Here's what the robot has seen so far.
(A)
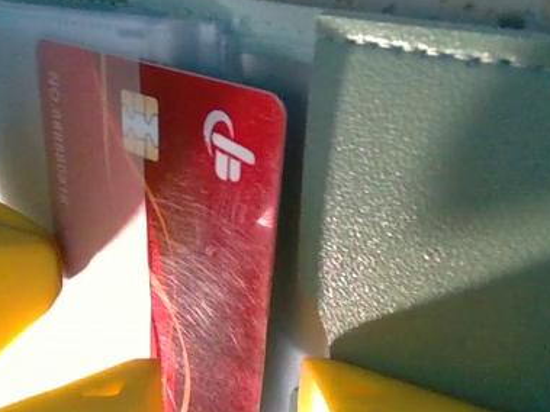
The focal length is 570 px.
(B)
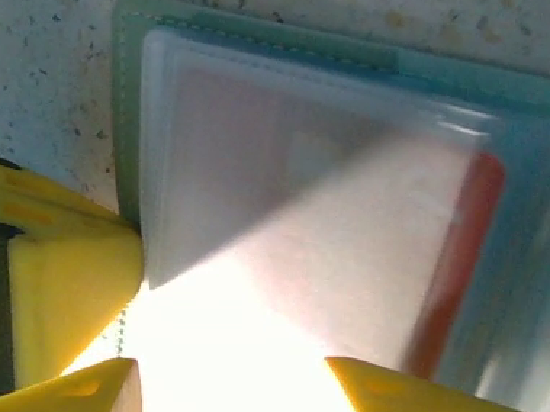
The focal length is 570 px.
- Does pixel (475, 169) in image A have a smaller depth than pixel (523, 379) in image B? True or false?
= true
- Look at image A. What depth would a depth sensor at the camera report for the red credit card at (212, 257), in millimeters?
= 93
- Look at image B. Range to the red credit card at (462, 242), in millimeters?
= 88
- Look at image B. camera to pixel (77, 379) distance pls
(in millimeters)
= 81
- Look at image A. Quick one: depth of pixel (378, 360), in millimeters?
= 85
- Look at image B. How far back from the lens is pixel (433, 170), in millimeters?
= 86
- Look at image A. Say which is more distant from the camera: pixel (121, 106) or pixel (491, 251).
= pixel (121, 106)
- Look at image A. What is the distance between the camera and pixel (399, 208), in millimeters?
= 75
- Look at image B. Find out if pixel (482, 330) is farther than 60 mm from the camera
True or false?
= true
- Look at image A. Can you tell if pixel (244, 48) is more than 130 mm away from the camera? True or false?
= false
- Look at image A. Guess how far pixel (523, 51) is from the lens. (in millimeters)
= 62
